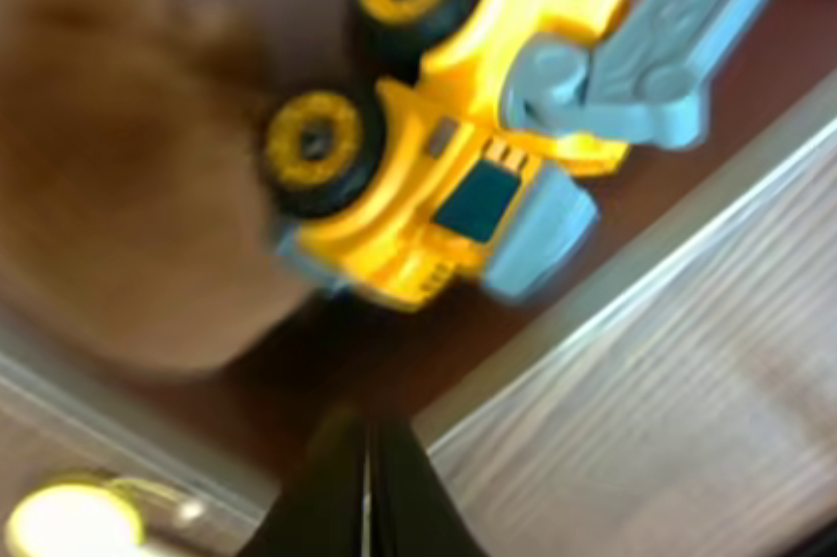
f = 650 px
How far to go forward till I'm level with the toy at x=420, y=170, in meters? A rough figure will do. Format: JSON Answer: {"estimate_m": 0.06}
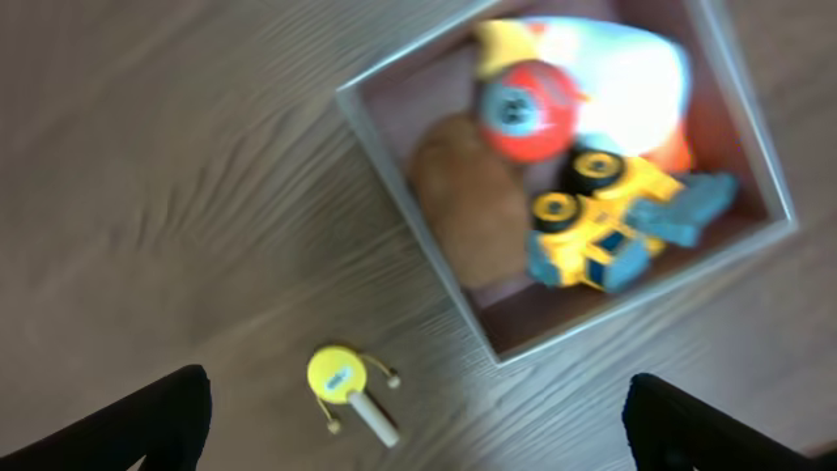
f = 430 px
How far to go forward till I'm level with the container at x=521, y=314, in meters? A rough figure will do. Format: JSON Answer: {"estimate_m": 0.18}
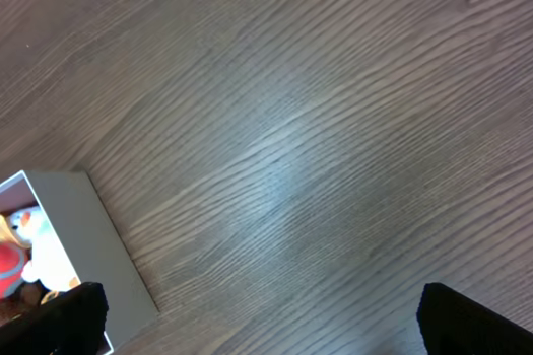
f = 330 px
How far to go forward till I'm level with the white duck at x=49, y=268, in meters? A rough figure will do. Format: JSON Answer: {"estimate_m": 0.19}
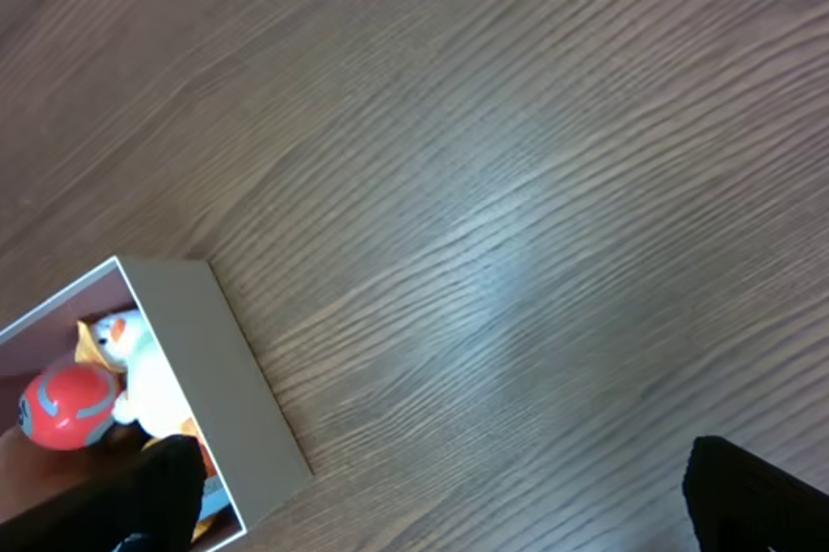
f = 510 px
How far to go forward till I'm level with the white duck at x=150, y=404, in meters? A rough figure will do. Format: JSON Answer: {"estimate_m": 0.20}
